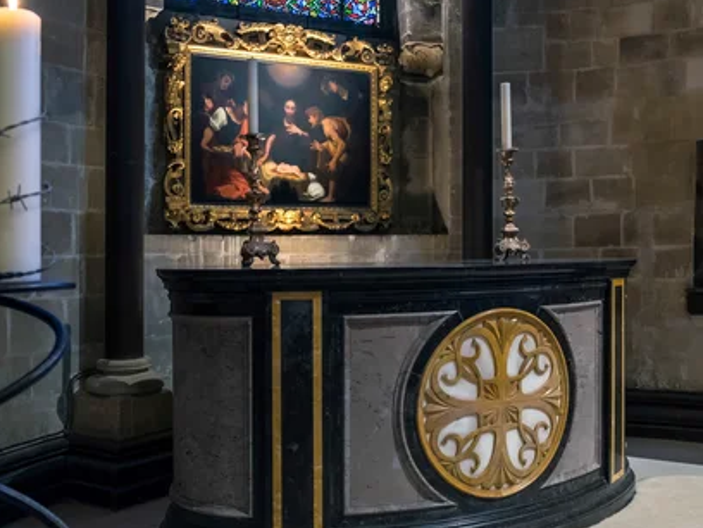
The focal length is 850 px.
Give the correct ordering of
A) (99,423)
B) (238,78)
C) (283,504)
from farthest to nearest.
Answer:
(238,78) > (99,423) > (283,504)

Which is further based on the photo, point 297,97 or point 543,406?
point 297,97

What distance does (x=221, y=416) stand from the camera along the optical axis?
3159 millimetres

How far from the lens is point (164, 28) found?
17.4 feet

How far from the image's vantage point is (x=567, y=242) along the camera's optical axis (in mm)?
6270

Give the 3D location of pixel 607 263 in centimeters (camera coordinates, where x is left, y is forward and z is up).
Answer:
(-118, 388, 0)

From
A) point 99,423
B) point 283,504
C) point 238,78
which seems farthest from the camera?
point 238,78

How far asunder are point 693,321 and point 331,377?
3.67 metres

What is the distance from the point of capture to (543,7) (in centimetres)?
636

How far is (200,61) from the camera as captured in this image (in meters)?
5.41

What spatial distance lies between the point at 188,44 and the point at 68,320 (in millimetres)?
1877

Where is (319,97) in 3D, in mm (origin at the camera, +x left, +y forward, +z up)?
(217, 5848, 1140)

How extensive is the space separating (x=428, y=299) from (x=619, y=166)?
3.40 m

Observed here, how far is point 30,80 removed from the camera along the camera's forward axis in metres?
1.45

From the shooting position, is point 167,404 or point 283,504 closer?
point 283,504

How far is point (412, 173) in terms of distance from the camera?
6.31 m

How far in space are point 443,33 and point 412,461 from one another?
3849 millimetres

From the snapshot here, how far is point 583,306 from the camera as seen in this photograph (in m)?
3.79

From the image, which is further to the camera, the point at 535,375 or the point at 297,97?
the point at 297,97

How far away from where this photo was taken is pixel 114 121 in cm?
475

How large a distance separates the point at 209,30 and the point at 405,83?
1.59 m

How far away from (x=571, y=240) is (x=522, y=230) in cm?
36

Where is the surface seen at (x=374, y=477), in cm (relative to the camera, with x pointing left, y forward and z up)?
(-9, 318, -80)
